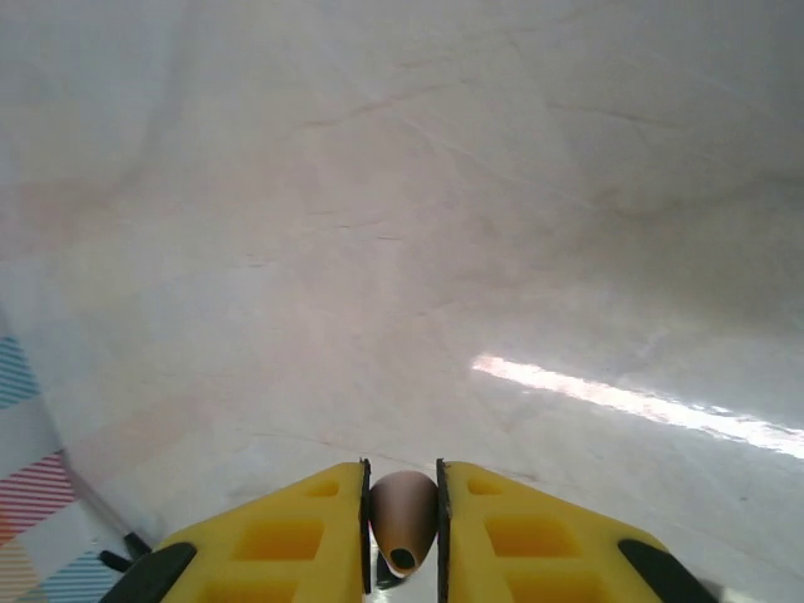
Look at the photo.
In a straight line, how far is the pale stemmed earbud @ (402, 521) from the fingertips? Answer in inches. Digits only. 0.4
